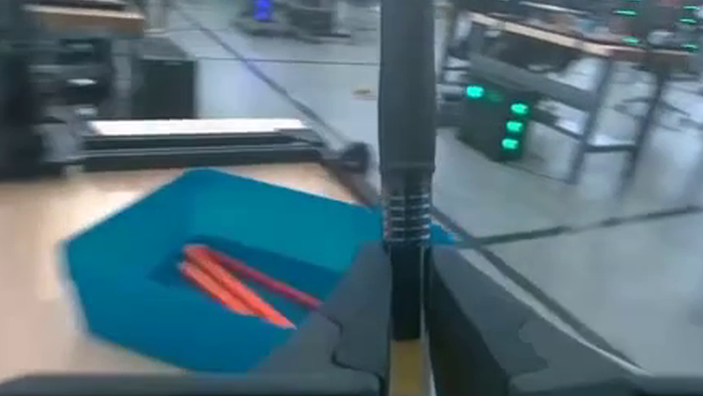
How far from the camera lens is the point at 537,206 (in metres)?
2.92

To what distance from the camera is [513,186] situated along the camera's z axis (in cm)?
311.7

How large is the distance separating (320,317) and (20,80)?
1.964ft

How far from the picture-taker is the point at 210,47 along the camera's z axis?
4.49 metres

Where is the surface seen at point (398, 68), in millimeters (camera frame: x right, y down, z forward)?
(8, -23, 91)

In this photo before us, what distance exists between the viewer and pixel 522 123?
11.072ft

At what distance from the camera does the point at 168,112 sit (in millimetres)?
2441

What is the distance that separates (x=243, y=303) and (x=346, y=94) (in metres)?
3.77

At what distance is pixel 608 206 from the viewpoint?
3059 mm

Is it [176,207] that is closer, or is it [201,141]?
[176,207]

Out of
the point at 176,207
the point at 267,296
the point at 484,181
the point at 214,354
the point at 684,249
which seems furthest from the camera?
the point at 484,181

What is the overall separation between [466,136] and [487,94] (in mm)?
326

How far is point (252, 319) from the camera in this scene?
1.050 ft

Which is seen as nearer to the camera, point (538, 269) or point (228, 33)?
point (538, 269)

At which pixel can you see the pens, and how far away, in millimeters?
(403, 130), 92 millimeters

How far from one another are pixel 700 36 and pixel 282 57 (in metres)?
3.33

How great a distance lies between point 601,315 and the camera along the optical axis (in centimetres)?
202.5

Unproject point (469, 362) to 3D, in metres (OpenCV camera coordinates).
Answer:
(0.016, 0.022, 0.072)
